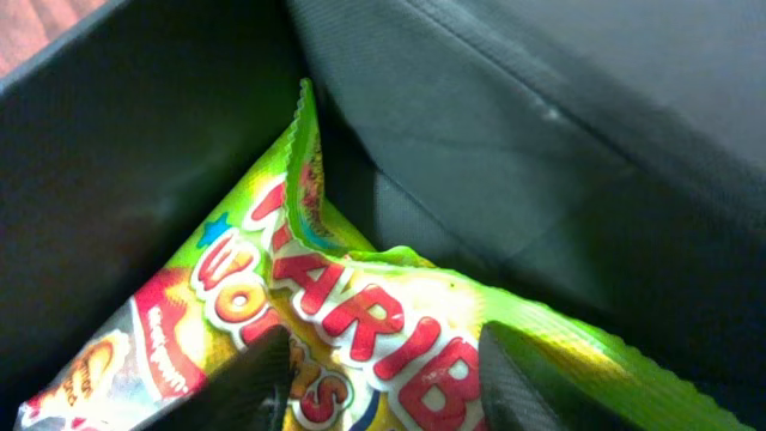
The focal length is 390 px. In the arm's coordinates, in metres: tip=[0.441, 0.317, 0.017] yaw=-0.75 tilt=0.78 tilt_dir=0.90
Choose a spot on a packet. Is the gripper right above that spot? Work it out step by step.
Packet: pixel (384, 315)
Going straight down, the gripper lands at: (378, 356)
Offset right in the picture ≈ 0.002 m
Offset up in the picture ≈ 0.010 m
Picture right, in the arm's axes = (cos(yaw), sin(yaw)) = (cos(-0.75), sin(-0.75)) = (0.732, -0.682)
Picture up, in the arm's axes = (-sin(yaw), cos(yaw)) = (0.682, 0.732)
Move = offset right · picture right + offset up · picture up = 0.002 · (0.732, -0.682) + 0.010 · (0.682, 0.732) = (0.008, 0.006) m
Goal = tip + move = (0.441, 0.317) + (0.008, 0.006) = (0.449, 0.323) m
Distance to move = √(0.008² + 0.006²) = 0.010 m
Lined up (within 0.02 m)? 0.010 < 0.02, so yes
